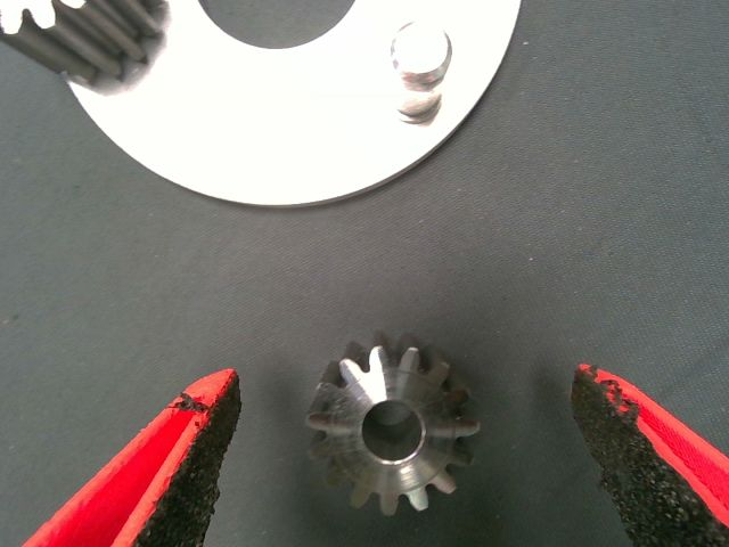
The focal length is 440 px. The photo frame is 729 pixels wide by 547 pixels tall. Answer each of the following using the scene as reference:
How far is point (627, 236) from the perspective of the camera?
131 millimetres

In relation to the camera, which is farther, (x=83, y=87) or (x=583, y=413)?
(x=83, y=87)

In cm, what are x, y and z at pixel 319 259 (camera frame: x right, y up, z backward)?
(-1.6, 0.3, -13.2)

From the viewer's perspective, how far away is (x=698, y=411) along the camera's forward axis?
130mm

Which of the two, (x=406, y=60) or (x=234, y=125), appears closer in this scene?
(x=406, y=60)

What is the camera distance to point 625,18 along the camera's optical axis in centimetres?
13.1

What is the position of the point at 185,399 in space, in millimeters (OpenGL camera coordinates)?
(-35, -25, -81)

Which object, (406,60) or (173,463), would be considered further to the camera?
(406,60)

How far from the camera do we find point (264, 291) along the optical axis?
133 millimetres

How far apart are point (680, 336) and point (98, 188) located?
0.183 m

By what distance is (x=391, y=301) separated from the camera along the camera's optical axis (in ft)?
0.433

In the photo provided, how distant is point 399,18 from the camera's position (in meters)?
0.125

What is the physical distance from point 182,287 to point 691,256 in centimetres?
15.4

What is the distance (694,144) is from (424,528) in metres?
0.142

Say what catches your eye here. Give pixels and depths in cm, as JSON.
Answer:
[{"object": "smaller gear", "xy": [393, 435], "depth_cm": 11.6}, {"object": "bare steel peg", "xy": [419, 57], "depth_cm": 9.7}]

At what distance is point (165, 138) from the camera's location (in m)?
0.127

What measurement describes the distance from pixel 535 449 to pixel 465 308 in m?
0.048

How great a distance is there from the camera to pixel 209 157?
0.127 meters
